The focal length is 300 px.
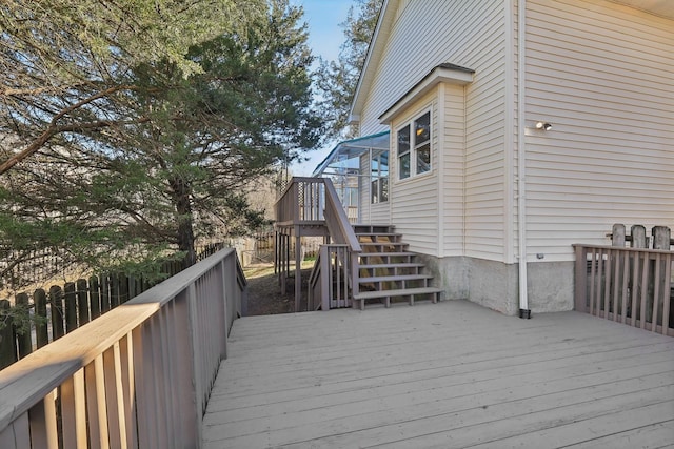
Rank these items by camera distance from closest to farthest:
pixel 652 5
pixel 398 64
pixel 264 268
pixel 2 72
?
pixel 2 72, pixel 652 5, pixel 398 64, pixel 264 268

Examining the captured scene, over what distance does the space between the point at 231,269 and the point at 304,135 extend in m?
4.47

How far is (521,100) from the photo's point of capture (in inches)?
175

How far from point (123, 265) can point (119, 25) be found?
8.48 feet

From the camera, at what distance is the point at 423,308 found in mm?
4879

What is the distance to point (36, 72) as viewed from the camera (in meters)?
3.54

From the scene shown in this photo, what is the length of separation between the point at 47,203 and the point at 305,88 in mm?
5123

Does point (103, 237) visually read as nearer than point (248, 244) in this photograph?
Yes

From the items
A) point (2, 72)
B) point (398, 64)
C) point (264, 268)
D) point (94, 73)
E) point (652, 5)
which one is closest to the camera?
point (2, 72)

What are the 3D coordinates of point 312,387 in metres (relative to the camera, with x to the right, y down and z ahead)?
(-0.21, 1.36, 2.53)

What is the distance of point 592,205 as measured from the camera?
488 centimetres

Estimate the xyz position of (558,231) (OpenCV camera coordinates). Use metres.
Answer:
(3.44, 0.11, 4.71)

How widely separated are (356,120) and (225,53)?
6.87 m

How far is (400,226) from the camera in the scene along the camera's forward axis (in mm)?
6984

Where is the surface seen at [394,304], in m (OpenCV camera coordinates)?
(0.97, 1.35, 5.12)

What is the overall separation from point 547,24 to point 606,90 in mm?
1506

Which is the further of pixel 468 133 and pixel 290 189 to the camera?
pixel 290 189

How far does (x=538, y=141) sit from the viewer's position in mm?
4586

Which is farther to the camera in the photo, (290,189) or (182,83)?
(290,189)

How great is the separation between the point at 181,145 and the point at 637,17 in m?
7.68

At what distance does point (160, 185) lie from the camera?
4.16m

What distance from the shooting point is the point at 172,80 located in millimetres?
4410

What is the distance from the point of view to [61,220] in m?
3.61
